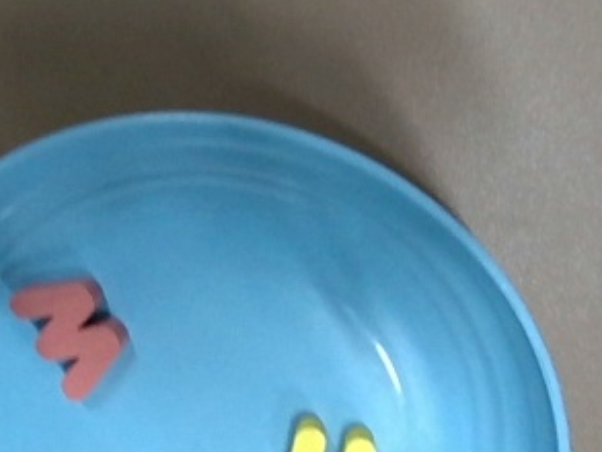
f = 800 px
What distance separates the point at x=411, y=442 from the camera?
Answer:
about 22.6 cm
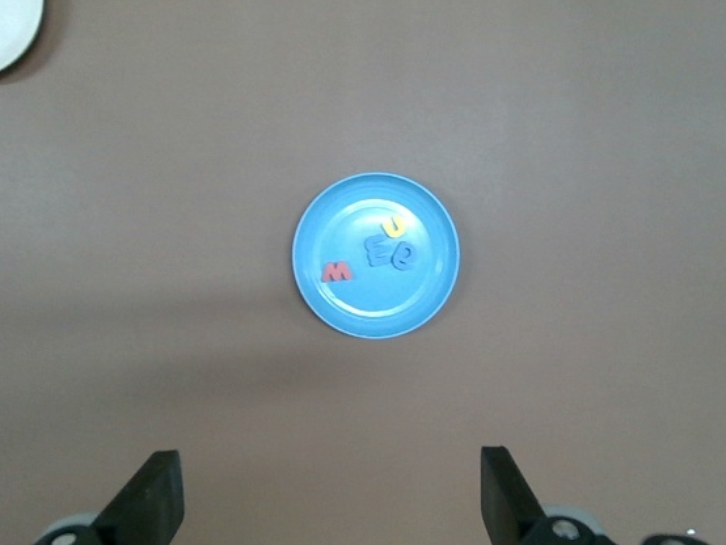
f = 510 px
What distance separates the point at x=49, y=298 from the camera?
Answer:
about 62.0 cm
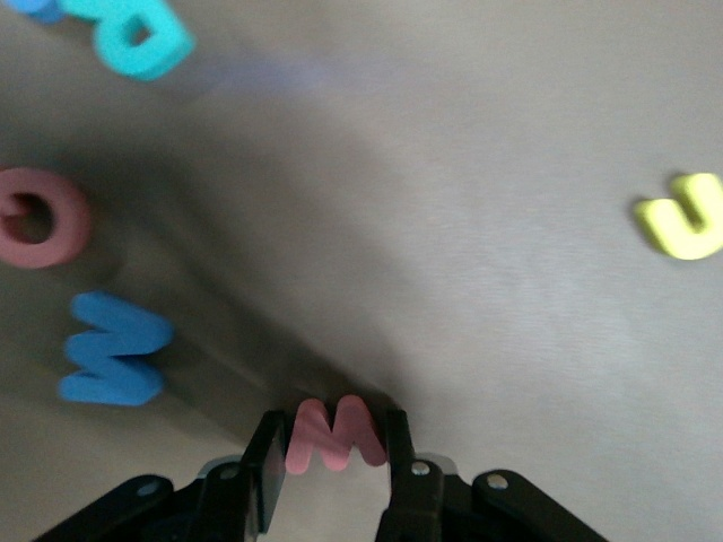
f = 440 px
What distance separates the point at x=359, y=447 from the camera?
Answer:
about 14.5 cm
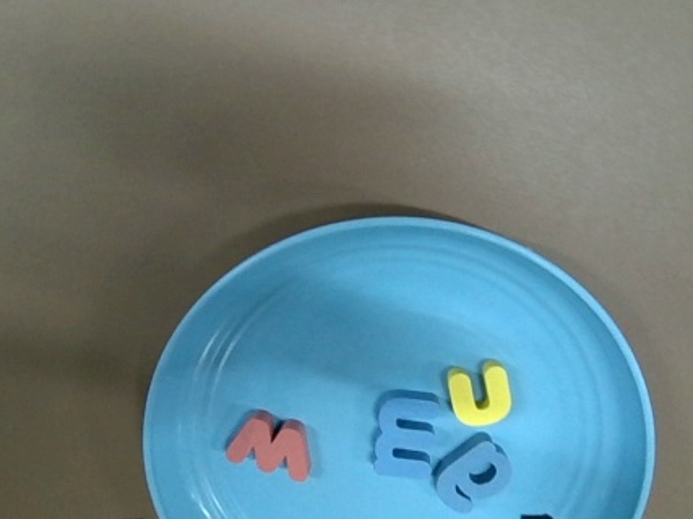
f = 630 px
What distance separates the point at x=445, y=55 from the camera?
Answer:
about 22.4 cm
